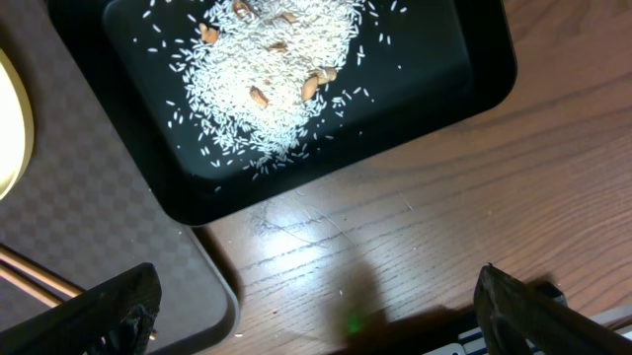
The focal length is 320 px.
(1) how much sideways and how much vertical for the gripper to target the black tray seen at (450,49)
Solution: Right by 10.6 centimeters, up by 5.8 centimeters
(2) how much left or right till im lined up with the yellow plate seen at (16,114)
Solution: Left by 23.8 centimeters
(3) Forward distance along the gripper's pointing direction, fingertips to the yellow plate seen at (16,114)?
Solution: Approx. 17.7 centimeters
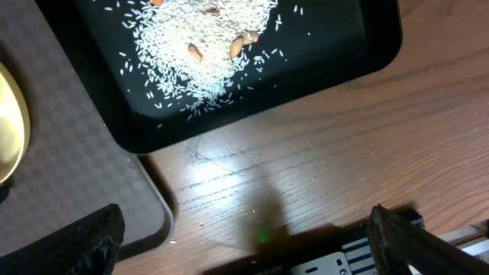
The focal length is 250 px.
(4) how much sideways and how much vertical for the gripper to target the black tray seen at (350,46)
Solution: Right by 10.8 centimeters, up by 5.0 centimeters
(5) how much left or right till im lined up with the yellow plate seen at (14,114)
Solution: Left by 24.1 centimeters
(6) Forward distance along the gripper's pointing direction, fingertips to the black tray seen at (350,46)?
Solution: Approx. 19.2 centimeters
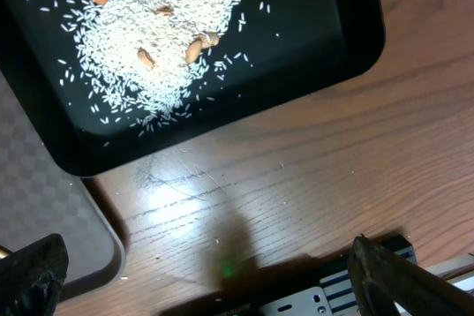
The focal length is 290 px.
(7) how much sideways and how much vertical for the gripper to target the black tray seen at (325,49)
Solution: Right by 10.4 centimeters, up by 5.2 centimeters
(8) Forward distance along the gripper's pointing direction, fingertips to the black tray seen at (325,49)?
Solution: Approx. 19.2 centimeters
